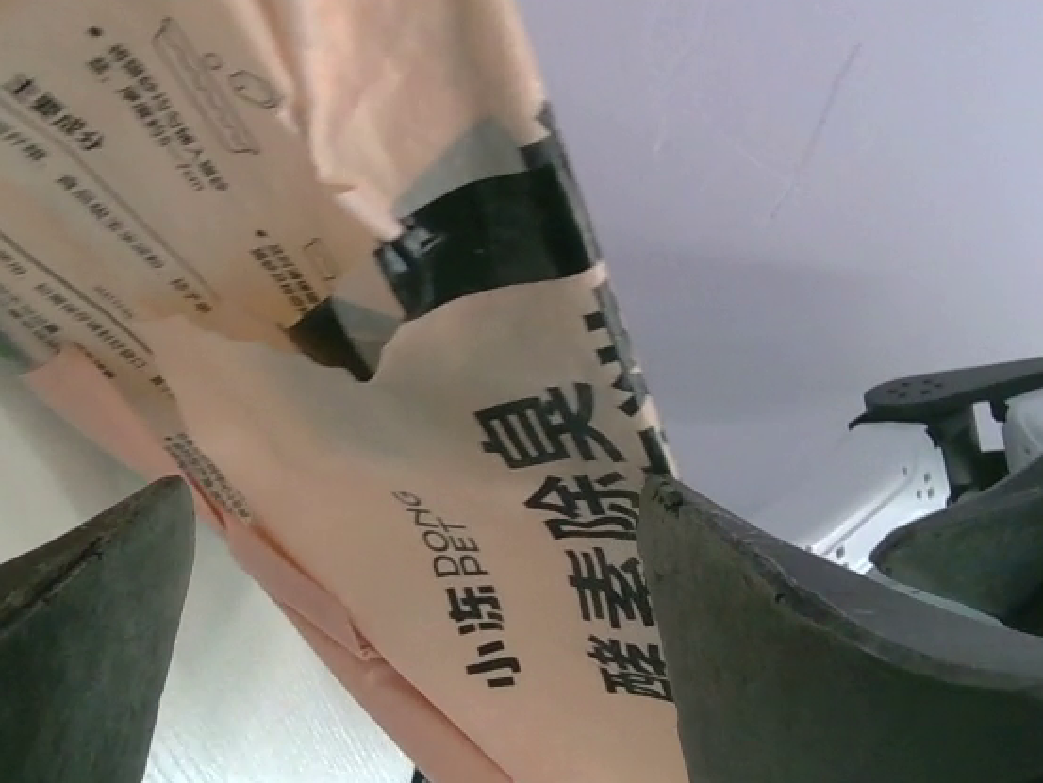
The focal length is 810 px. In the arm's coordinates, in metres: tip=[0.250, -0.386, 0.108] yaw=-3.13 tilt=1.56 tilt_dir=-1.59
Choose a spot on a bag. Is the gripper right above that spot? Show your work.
Bag: at (344, 280)
Where the gripper would land: (414, 494)
Gap right in the image: about -0.033 m
Gap up in the image: about 0.023 m
Image right, in the arm's axes = (cos(yaw), sin(yaw)) = (cos(-3.13), sin(-3.13)) = (-1.000, -0.012)
Image up, in the arm's axes = (-sin(yaw), cos(yaw)) = (0.012, -1.000)
Move = gap right * image right + gap up * image up = -0.033 * (-1.000, -0.012) + 0.023 * (0.012, -1.000) = (0.033, -0.023) m
Target = tip + move = (0.250, -0.386) + (0.033, -0.023) = (0.283, -0.409) m
Distance to move = sqrt(0.033^2 + (-0.023)^2) = 0.040 m
Lined up (within 0.02 m)? 0.040 >= 0.02, so no
